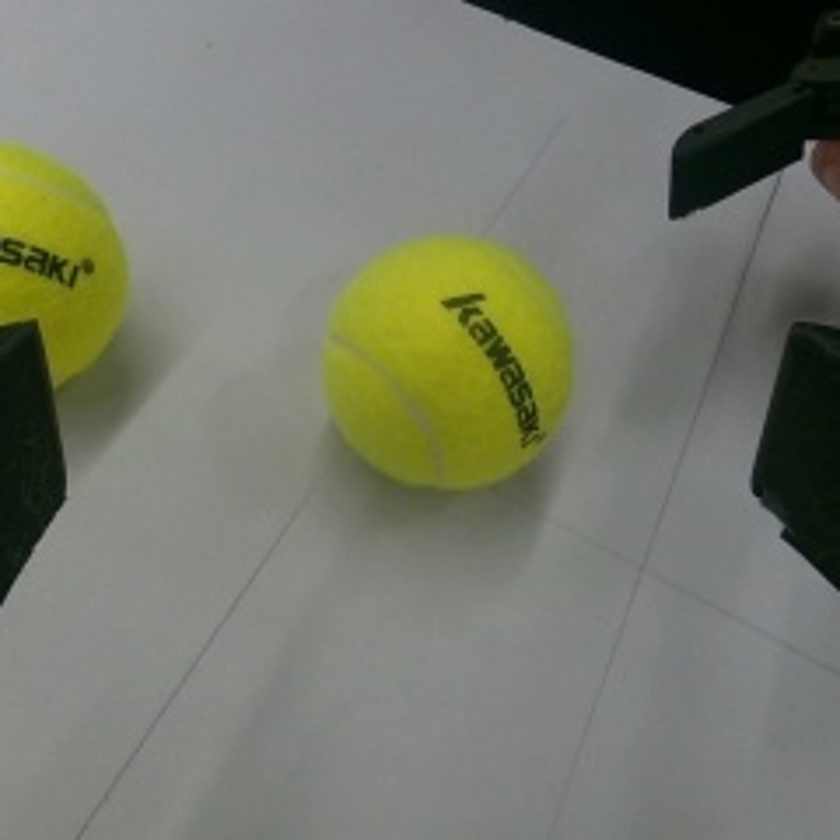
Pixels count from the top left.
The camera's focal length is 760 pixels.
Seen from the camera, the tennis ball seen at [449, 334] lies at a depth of seventeen centimetres.
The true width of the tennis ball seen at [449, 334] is six centimetres.
